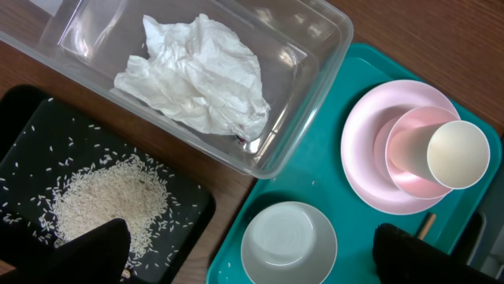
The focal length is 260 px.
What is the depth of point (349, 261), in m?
0.37
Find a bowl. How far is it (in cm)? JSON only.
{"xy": [289, 243], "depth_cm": 36.0}
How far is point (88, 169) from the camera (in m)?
0.33
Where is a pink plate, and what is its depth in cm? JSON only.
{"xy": [402, 95], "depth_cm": 36.2}
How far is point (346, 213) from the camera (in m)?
0.37
